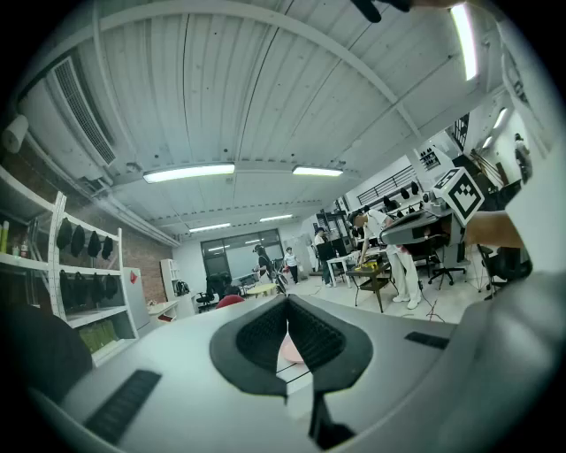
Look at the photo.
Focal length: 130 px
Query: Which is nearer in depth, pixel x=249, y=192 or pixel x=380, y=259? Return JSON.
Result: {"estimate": "pixel x=380, y=259"}
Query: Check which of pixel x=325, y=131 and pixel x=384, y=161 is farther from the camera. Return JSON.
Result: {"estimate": "pixel x=384, y=161"}
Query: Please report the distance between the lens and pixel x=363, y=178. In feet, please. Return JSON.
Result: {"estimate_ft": 11.4}
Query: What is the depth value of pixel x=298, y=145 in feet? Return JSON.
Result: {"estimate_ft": 6.9}
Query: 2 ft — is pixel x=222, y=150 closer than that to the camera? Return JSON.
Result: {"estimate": false}
